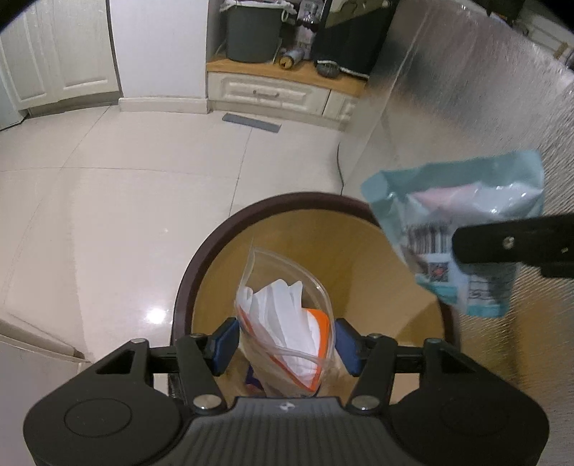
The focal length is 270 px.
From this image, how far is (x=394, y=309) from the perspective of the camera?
29.1cm

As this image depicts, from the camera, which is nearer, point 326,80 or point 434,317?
point 434,317

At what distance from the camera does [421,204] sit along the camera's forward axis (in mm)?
133

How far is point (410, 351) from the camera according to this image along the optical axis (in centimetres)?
9.1

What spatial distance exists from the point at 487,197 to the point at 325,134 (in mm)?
1083

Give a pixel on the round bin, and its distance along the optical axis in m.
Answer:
(187, 287), 0.189 m

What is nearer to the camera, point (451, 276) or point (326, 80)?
point (451, 276)

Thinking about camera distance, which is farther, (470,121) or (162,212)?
(162,212)

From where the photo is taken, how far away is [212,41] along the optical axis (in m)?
0.731

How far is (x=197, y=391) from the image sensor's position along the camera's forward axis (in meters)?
0.065

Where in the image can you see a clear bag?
[287,315]

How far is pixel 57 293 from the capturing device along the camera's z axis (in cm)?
59.9

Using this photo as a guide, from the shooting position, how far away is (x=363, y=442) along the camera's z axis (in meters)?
0.046

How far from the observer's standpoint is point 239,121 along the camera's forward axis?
39.46 inches

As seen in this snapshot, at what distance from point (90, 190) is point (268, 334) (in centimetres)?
98.7

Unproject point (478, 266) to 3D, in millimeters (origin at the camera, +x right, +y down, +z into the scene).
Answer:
(98, 2, 112)

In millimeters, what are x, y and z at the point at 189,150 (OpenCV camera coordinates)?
(-366, -422, 895)

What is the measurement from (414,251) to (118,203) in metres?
0.908

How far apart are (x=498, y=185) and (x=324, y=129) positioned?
111.3 centimetres
